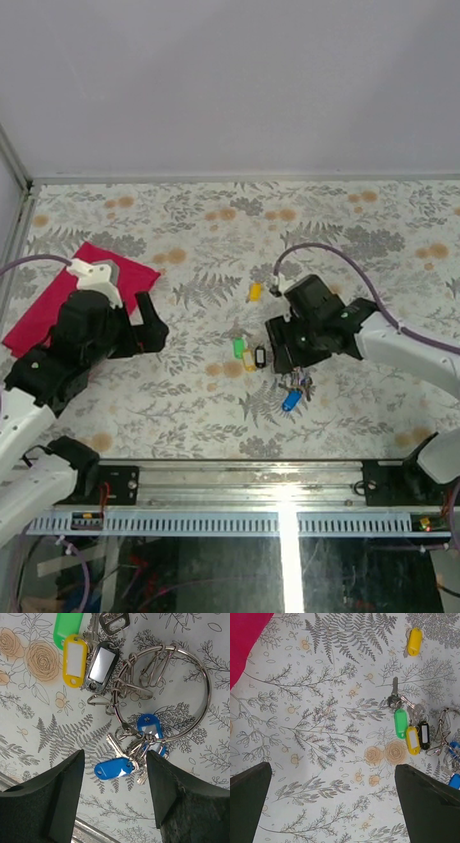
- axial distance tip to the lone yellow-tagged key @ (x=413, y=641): 0.27 m.
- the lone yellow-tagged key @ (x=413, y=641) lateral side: Right.
